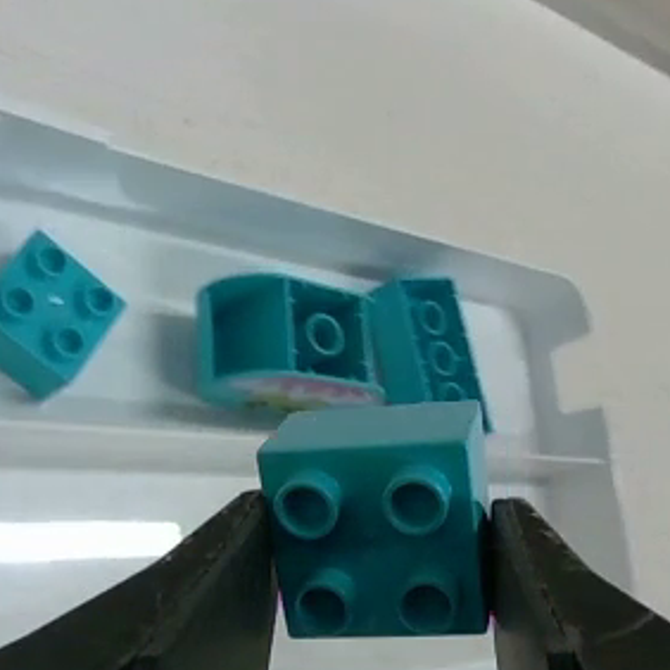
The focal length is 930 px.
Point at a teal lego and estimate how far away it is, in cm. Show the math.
Position in the image: (374, 490)
Endpoints: (369, 409), (381, 634)
Span in pixels = √((381 − 369)² + (634 − 409)²) = 225 px
True span ≈ 3.4 cm
Distance from the camera = focal length × true span ÷ span in pixels = 930 × 3.4 ÷ 225 = 14.1 cm
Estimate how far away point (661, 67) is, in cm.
60.9
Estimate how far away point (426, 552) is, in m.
0.14
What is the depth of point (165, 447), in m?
0.26
